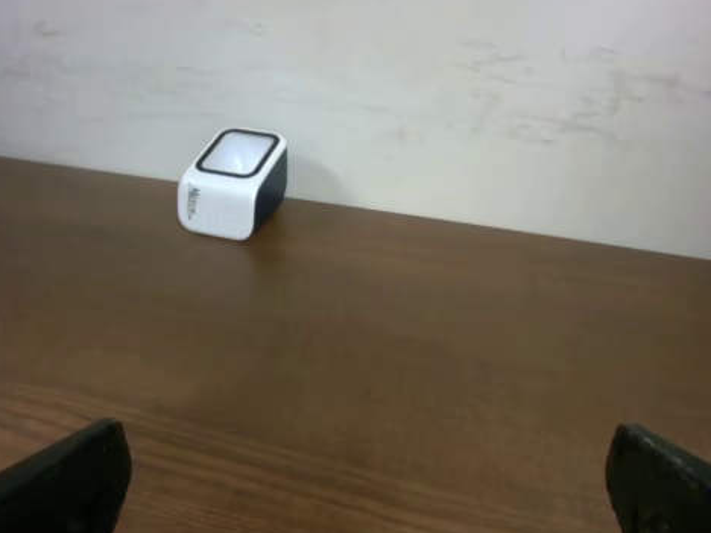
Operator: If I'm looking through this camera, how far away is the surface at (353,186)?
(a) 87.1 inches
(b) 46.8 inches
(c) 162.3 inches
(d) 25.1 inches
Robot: d
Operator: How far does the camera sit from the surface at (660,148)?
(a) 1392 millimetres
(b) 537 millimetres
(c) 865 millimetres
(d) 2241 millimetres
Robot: b
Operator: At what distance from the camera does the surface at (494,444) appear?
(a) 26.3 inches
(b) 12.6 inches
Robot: b
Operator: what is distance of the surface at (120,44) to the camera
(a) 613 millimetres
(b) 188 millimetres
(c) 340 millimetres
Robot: a
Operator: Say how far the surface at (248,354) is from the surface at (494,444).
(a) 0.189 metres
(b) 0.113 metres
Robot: a
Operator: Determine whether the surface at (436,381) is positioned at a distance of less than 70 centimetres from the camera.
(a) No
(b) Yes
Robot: b
